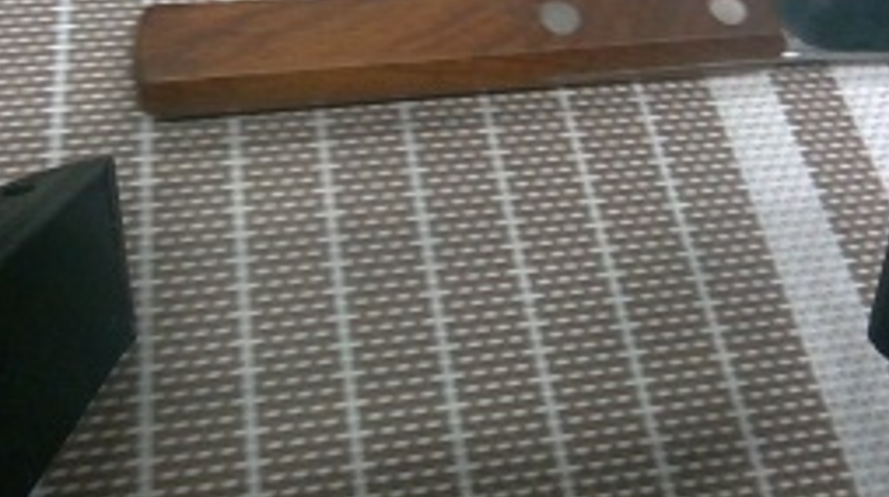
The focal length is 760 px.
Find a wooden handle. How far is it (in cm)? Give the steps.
Position in the image: (351, 50)
Endpoints: (137, 62), (780, 33)
Size in the image = √((780 − 137)² + (62 − 33)²) = 644 px
True size ≈ 10.0 cm
Depth = focal length × true size ÷ size in the image = 760 × 10.0 ÷ 644 = 11.8 cm
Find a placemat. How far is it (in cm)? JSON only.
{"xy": [505, 365], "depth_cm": 10.1}
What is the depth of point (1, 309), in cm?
6.3
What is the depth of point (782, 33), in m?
0.124
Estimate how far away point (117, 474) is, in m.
0.091
